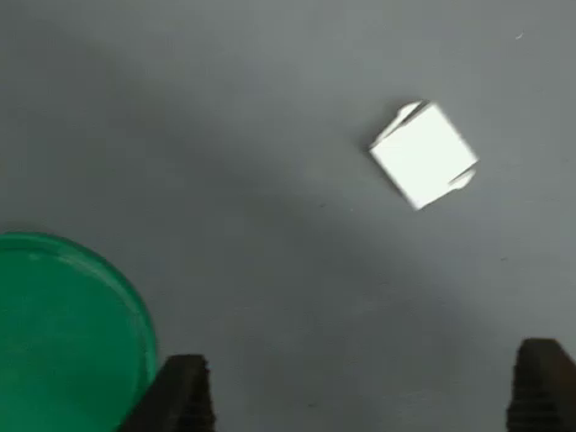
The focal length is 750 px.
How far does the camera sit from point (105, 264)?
0.836 ft

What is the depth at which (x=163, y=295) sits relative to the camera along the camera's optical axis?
25.8cm

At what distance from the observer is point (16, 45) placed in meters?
0.241

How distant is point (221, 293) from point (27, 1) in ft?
0.365

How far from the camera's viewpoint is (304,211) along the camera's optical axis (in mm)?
249

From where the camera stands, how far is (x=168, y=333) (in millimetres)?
261

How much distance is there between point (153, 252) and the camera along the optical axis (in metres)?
0.254

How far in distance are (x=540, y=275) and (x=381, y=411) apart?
0.237ft

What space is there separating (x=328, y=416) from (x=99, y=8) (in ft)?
0.513

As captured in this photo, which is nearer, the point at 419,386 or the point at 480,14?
the point at 480,14

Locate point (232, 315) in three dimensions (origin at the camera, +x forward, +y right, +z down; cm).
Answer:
(25.8, -1.9, 3.4)

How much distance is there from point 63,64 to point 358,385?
0.145 m

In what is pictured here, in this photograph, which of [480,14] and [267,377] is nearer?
[480,14]

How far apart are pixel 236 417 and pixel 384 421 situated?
0.052m

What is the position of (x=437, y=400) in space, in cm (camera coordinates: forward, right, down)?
(26.1, 5.2, 6.4)

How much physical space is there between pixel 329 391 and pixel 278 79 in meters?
0.109

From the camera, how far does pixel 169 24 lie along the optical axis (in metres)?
0.237

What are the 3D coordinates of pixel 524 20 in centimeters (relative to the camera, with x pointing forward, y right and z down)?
(23.2, 7.4, -6.1)

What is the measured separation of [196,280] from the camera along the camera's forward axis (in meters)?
0.256

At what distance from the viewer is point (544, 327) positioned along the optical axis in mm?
253
